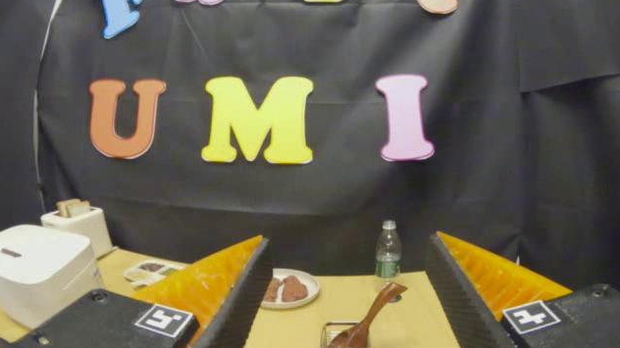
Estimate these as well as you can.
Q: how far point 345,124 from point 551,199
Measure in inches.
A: 29
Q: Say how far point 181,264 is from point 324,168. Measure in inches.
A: 23
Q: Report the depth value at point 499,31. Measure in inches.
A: 35
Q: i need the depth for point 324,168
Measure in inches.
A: 38
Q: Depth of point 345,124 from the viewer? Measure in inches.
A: 38
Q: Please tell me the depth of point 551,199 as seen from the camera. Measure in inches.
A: 31
